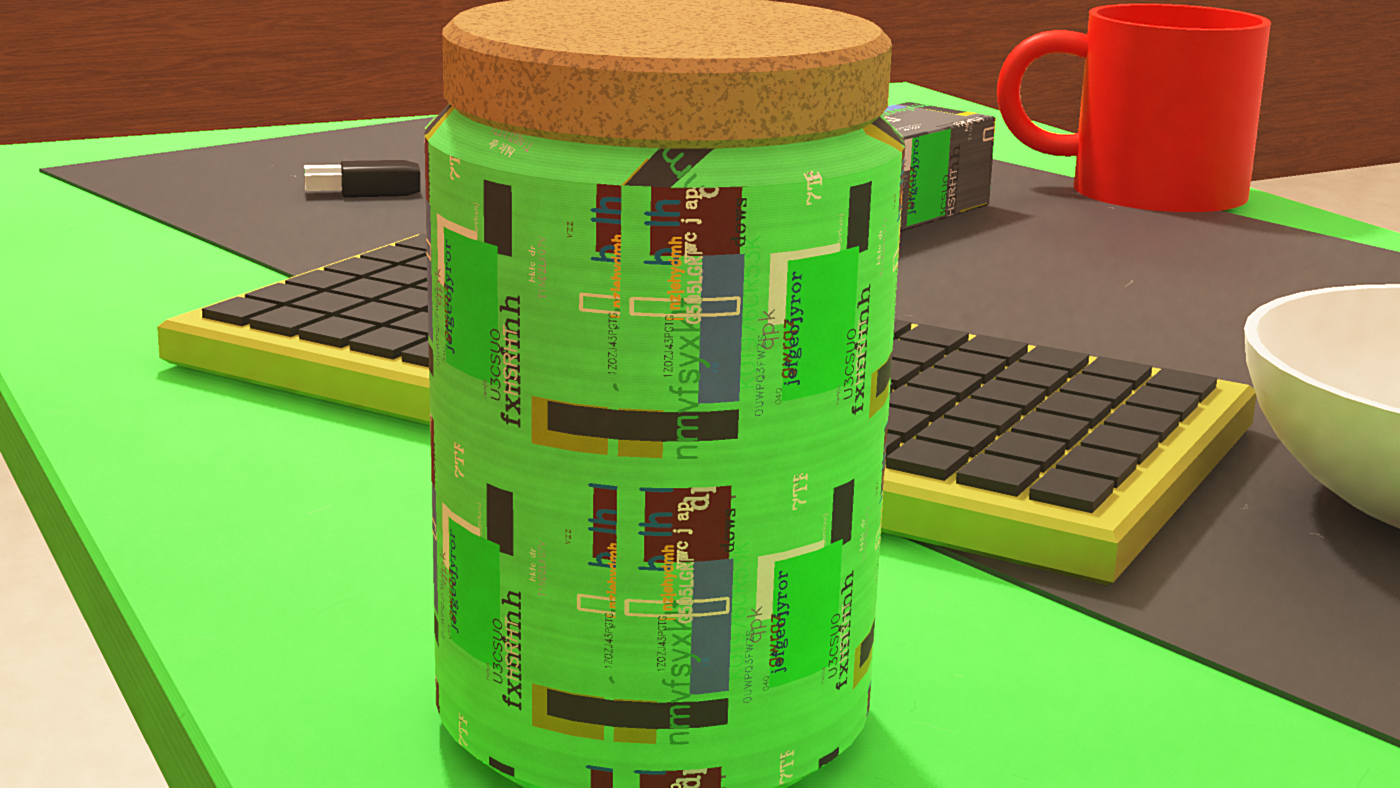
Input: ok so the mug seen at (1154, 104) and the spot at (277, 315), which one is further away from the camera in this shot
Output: mug seen at (1154, 104)
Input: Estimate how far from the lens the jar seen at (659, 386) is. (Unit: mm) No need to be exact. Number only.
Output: 324
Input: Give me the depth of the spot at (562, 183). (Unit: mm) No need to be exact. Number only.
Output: 316
